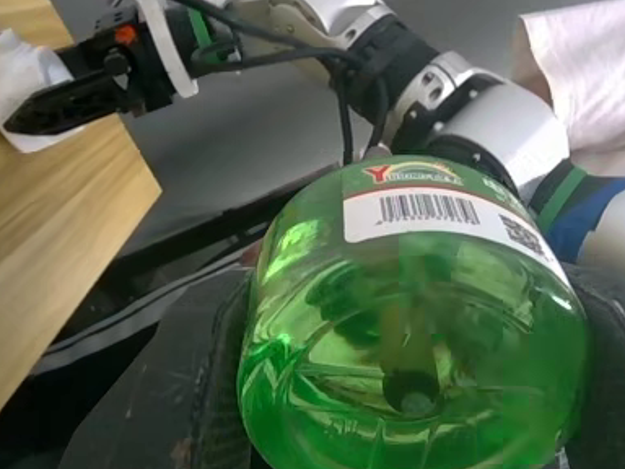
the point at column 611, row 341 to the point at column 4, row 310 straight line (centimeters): 34.3
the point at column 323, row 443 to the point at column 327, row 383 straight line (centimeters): 0.9
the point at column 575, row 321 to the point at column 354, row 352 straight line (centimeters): 2.6
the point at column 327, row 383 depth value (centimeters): 7.8
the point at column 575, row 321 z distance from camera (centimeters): 7.3
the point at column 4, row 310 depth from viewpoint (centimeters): 35.0
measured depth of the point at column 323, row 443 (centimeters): 8.1
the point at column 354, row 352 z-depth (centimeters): 7.6
